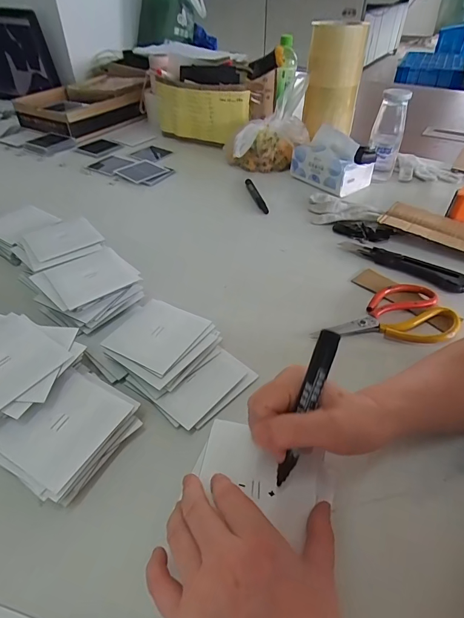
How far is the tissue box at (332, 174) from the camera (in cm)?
75.2
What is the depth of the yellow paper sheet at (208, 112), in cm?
89.8
